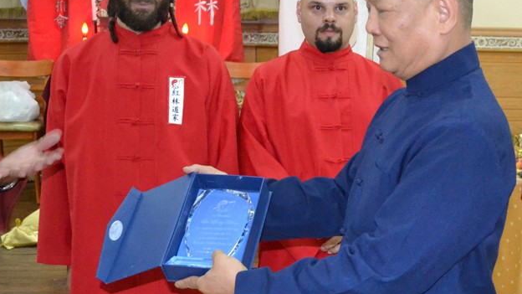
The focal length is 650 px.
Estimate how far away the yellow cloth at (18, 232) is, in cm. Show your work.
Edges: (0, 244), (39, 214)
Actual size: about 35.7 cm
Size in pixels = sqrt((39 - 0)^2 + (244 - 214)^2) = 49 px
Distance from the camera = focal length * actual size / size in pixels = 650 * 35.7 / 49 = 473.6 cm
